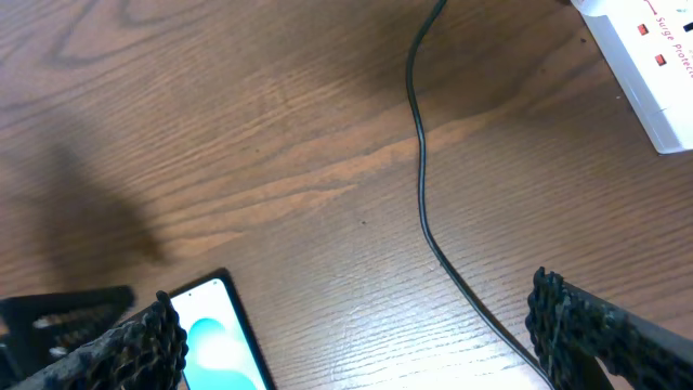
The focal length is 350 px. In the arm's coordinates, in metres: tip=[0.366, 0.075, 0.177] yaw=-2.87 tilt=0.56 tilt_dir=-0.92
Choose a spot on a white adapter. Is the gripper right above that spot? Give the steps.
White adapter: at (641, 28)
Where the gripper would land: (398, 257)
Offset right in the picture ~ 0.157 m
Offset up in the picture ~ 0.149 m
Picture right, in the arm's axes = (cos(yaw), sin(yaw)) = (cos(-2.87), sin(-2.87)) = (-0.963, -0.268)
Picture up, in the arm's axes = (-sin(yaw), cos(yaw)) = (0.268, -0.963)
Move = offset right * picture right + offset up * picture up = 0.157 * (-0.963, -0.268) + 0.149 * (0.268, -0.963) = (-0.111, -0.186) m
New position = tip + move = (0.366, 0.075) + (-0.111, -0.186) = (0.255, -0.111) m
Length of the move = sqrt((-0.111)**2 + (-0.186)**2) = 0.217 m
Lined up (within 0.02 m)? 0.217 >= 0.02, so no
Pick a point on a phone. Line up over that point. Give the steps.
Phone: at (224, 362)
Where the gripper would land: (398, 257)
Offset right in the picture ~ -0.148 m
Offset up in the picture ~ -0.093 m
Picture right, in the arm's axes = (cos(yaw), sin(yaw)) = (cos(-2.87), sin(-2.87)) = (-0.963, -0.268)
Picture up, in the arm's axes = (-sin(yaw), cos(yaw)) = (0.268, -0.963)
Move = offset right * picture right + offset up * picture up = -0.148 * (-0.963, -0.268) + (-0.093) * (0.268, -0.963) = (0.118, 0.129) m
New position = tip + move = (0.366, 0.075) + (0.118, 0.129) = (0.484, 0.204) m
Length of the move = sqrt(0.118**2 + 0.129**2) = 0.175 m
Lined up before moving (within 0.02 m)? 0.175 >= 0.02, so no
